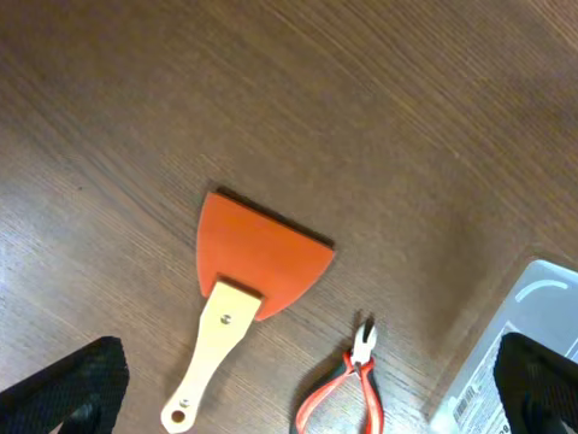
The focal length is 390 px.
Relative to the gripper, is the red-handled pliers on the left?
No
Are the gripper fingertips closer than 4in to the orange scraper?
No
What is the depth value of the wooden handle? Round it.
Looks like 11in.
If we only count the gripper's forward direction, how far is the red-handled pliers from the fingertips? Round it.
Approx. 6in.
